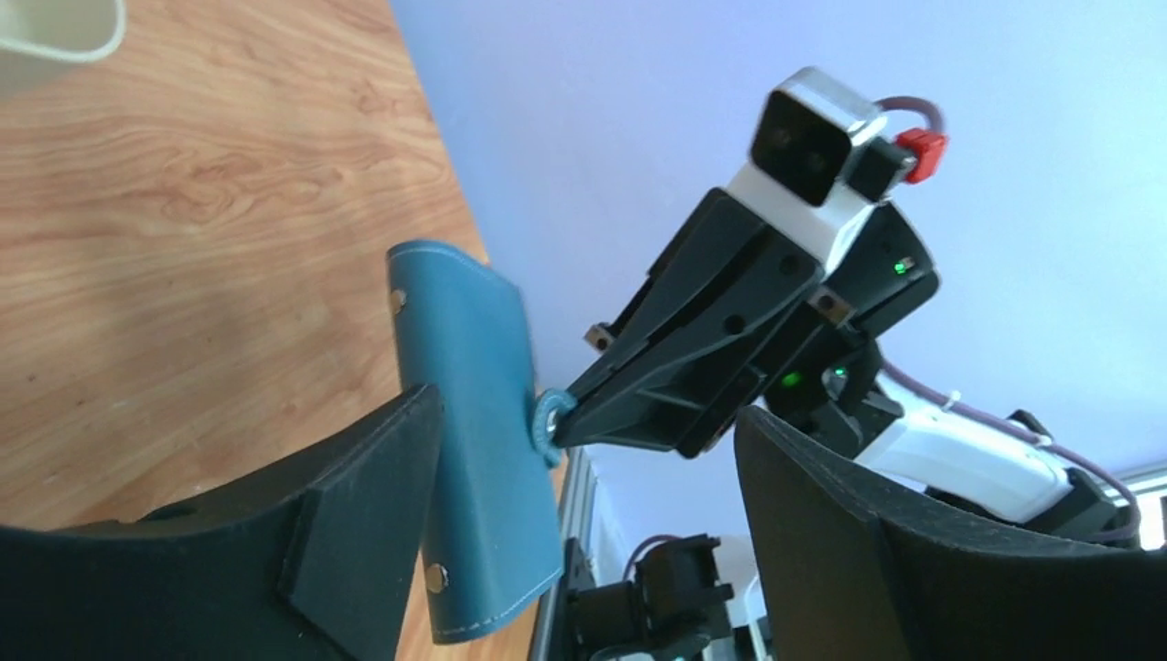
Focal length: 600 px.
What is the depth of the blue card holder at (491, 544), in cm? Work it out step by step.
Actual size ≈ 10.5 cm
Edges: (452, 245), (501, 627)
Size in the image = √((501 − 452)² + (627 − 245)²) = 385 px
Depth = focal length × actual size ÷ size in the image = 600 × 10.5 ÷ 385 = 16.4 cm
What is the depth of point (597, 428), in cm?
21.3
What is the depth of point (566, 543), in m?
0.628
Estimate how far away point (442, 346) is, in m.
0.161
